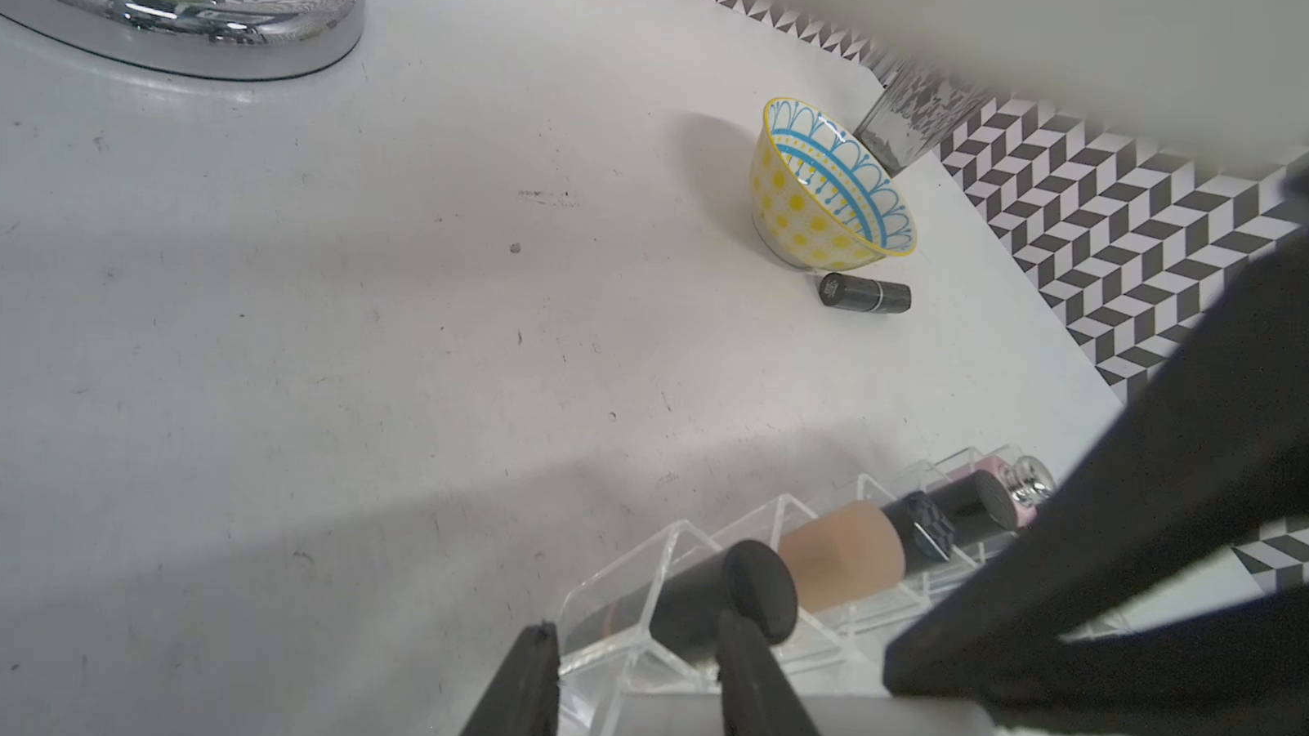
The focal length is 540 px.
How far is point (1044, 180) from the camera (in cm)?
63.9
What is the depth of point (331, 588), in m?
0.145
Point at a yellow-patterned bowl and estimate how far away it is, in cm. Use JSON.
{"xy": [811, 150], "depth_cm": 37.7}
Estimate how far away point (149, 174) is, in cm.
18.0
